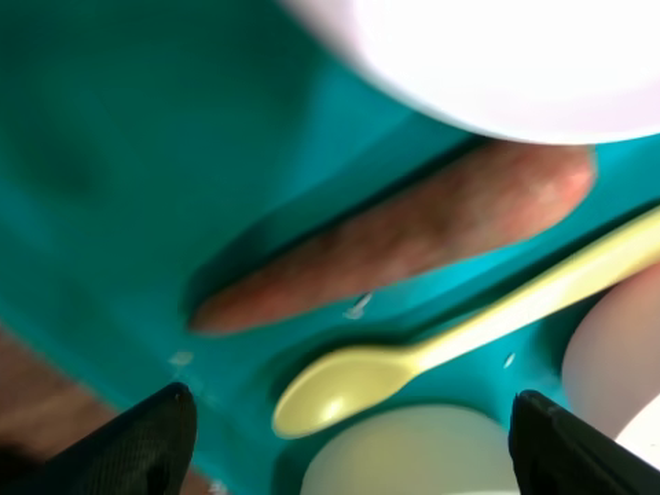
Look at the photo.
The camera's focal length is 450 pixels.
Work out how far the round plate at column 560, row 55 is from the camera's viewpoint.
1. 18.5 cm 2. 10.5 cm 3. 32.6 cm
2.
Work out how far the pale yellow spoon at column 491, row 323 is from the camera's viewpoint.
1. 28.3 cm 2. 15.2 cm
2.
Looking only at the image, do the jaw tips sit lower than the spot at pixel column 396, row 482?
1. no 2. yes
1.
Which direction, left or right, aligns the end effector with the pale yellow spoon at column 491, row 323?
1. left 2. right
2.
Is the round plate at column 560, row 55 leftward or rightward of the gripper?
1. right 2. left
1.
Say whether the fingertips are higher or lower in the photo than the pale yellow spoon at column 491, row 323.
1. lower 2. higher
1.
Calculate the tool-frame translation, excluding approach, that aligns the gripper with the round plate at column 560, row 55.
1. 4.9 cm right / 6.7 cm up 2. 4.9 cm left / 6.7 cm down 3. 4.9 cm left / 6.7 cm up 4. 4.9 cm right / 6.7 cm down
1.
